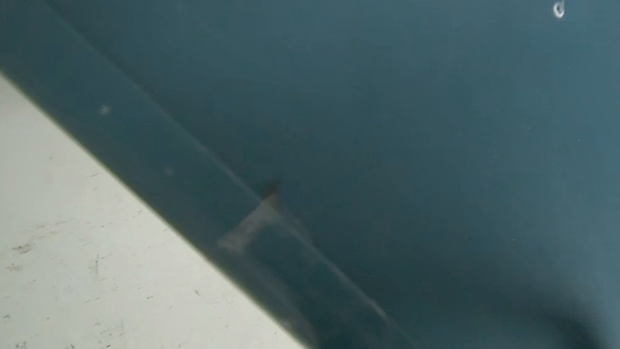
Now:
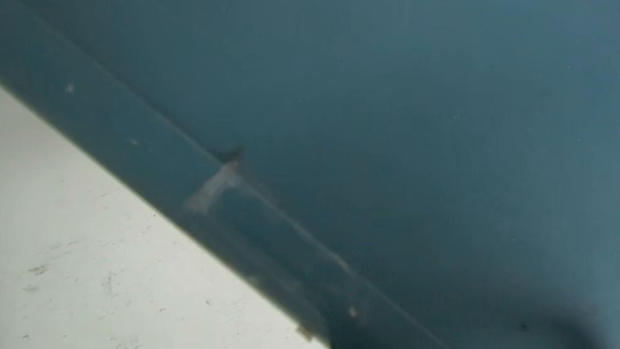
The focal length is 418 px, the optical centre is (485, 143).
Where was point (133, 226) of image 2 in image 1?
[124, 210]
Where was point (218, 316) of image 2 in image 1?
[207, 308]
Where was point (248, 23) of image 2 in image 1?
[271, 44]
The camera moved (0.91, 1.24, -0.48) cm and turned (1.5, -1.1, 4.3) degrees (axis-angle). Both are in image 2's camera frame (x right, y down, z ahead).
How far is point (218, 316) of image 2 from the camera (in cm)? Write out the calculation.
Same point in image 1: (207, 308)
Lens distortion: small, but non-square pixels can throw off triangulation
Estimated depth ≈ 26.3 cm
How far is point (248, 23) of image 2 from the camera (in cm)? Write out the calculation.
Same point in image 1: (271, 44)
Lens distortion: small, but non-square pixels can throw off triangulation
Estimated depth ≈ 10.0 cm
